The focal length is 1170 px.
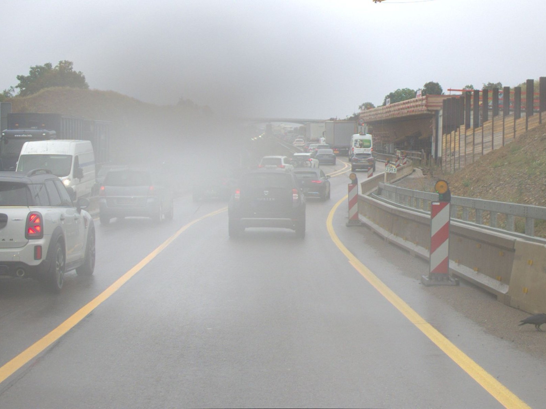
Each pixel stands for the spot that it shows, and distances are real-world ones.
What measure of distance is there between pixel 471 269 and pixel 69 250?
5.75 metres

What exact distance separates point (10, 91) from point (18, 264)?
2.04 m

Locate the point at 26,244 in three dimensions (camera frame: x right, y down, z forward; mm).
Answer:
(-2948, 473, 14019)

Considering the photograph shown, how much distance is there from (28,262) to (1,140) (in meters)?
1.49

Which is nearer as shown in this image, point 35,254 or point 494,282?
point 35,254

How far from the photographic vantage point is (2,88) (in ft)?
45.9

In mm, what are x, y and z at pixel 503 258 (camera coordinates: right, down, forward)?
(3230, 750, 16360)

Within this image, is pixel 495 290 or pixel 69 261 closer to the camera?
pixel 69 261

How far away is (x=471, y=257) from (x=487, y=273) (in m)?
0.38

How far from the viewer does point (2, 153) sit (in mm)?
13971

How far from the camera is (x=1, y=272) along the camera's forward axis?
45.8 ft

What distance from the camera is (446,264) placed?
54.5 ft

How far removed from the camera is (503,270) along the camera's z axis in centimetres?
1642

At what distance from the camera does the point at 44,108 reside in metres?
14.0

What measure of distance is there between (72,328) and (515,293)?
5.41 meters

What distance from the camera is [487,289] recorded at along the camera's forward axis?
16.4 metres

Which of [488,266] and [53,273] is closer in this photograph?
[53,273]

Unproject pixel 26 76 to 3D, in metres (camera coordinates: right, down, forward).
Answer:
(-2.97, -1.54, 14.12)

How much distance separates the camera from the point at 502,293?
647 inches

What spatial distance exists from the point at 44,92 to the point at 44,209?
139 centimetres

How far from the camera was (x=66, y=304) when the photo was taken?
1404 cm
